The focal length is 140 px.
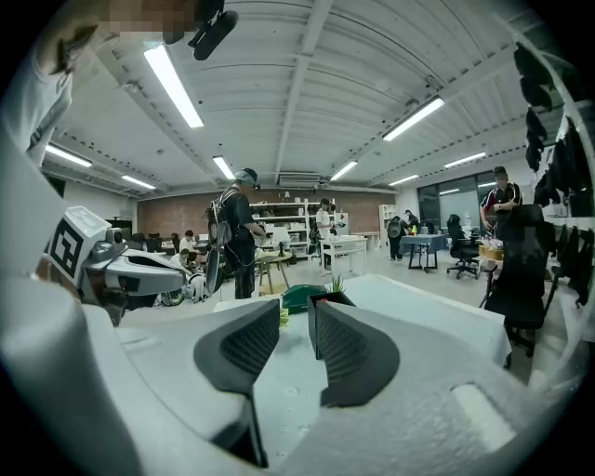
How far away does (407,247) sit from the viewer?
2.596m

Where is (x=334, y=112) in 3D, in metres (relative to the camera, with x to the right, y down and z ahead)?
(0.576, -1.939, 1.763)

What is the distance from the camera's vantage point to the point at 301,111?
5.775 feet

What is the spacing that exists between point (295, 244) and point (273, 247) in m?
0.663

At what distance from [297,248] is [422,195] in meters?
4.635

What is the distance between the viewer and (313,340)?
267mm

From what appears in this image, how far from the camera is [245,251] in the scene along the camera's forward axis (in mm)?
1291

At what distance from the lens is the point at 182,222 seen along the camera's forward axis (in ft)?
13.512

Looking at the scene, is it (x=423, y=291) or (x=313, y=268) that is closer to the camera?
(x=423, y=291)

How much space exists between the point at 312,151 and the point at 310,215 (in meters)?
1.968

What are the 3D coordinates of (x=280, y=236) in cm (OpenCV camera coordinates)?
(-20.3, 2.0, 163.9)

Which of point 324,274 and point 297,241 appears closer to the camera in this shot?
point 324,274

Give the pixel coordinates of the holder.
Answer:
[327, 300]

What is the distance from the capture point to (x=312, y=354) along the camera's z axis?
0.253 metres

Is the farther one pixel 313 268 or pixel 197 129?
pixel 313 268

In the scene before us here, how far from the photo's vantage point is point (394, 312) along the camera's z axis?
1.152 feet

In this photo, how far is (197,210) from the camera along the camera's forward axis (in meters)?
4.212

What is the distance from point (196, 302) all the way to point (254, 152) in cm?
316.1
